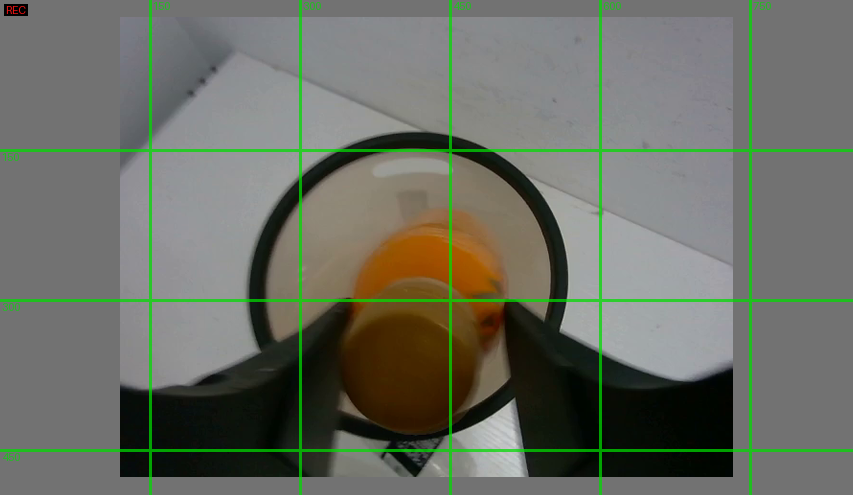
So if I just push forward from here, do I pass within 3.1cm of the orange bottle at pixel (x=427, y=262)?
yep
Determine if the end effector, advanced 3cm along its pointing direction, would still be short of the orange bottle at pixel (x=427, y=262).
nope
